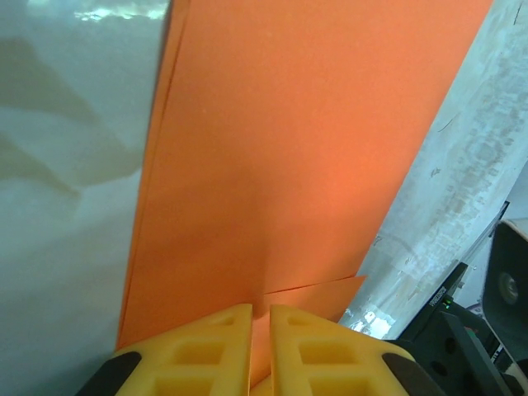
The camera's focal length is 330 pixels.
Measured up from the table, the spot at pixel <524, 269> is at 5 centimetres.
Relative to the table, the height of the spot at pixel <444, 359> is 5 centimetres.
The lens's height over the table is 5 centimetres.
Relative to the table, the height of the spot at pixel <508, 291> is 5 centimetres.
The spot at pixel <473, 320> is 5 centimetres above the table.
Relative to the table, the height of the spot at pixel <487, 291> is 5 centimetres.
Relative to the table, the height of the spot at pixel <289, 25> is 0 centimetres.
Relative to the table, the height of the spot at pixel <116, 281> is 0 centimetres.
